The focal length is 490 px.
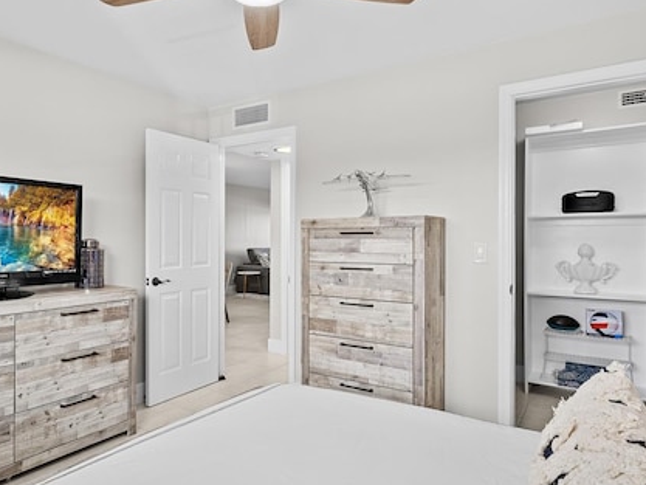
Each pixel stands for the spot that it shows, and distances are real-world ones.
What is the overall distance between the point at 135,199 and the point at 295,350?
1.75 meters

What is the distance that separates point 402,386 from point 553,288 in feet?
5.98

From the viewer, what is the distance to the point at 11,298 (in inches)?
101

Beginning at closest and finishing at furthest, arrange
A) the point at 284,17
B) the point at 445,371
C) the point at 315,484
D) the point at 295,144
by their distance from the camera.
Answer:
the point at 315,484 < the point at 284,17 < the point at 445,371 < the point at 295,144

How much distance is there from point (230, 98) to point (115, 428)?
109 inches

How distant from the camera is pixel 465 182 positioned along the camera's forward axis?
11.0 feet

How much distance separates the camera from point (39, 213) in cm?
281

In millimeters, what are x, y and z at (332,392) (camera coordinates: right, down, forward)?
(32, 617, 2019)

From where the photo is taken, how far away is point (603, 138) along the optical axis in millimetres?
4085

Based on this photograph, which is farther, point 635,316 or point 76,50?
point 635,316

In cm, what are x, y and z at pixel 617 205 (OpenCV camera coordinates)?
(225, -28, 409)

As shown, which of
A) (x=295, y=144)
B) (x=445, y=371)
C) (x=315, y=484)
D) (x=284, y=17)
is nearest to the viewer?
(x=315, y=484)

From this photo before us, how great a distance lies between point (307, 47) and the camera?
128 inches

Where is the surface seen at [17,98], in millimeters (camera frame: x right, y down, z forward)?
(-1944, -919, 2938)

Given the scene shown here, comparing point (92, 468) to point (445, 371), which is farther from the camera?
point (445, 371)

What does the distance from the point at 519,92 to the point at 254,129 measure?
80.6 inches

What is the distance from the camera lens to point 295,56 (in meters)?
3.39

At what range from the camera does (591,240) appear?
166 inches

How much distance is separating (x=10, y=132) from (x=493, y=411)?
3516 mm

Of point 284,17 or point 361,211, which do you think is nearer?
point 284,17

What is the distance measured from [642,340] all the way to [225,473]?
395cm

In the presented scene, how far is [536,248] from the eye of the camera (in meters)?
4.37

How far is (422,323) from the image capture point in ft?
10.0
